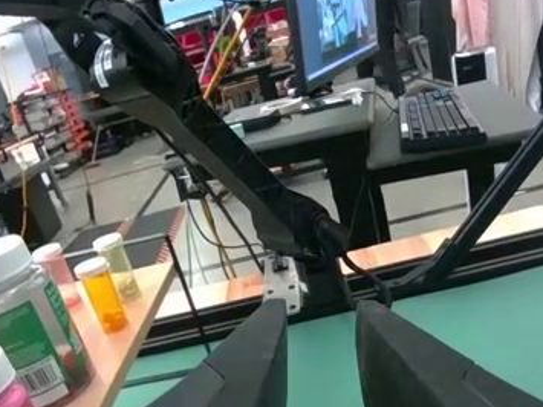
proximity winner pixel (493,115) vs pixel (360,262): pixel (360,262)
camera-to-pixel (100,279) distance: 16.2 inches
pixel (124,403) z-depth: 22.1 inches
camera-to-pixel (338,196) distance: 40.8 inches
